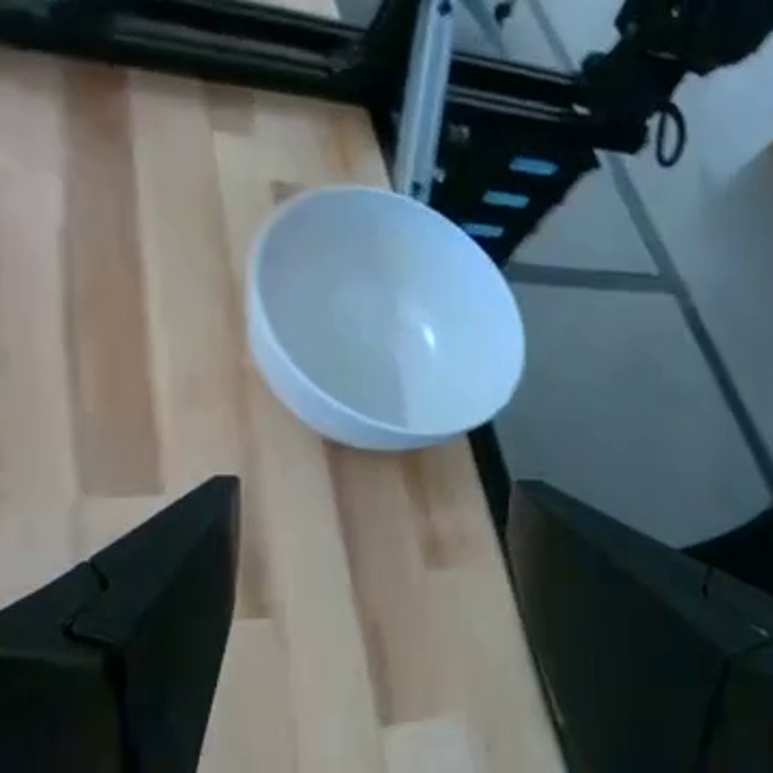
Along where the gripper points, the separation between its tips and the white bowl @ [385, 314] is three hundred one millimetres.
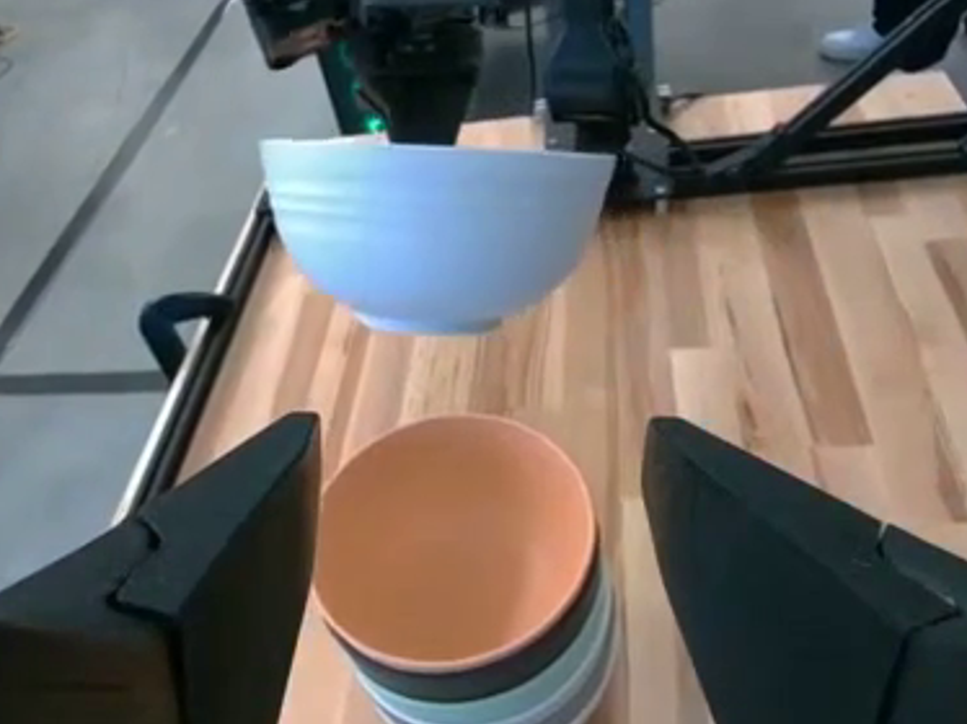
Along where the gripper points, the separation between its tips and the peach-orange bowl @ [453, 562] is two hundred sixty-nine millimetres.
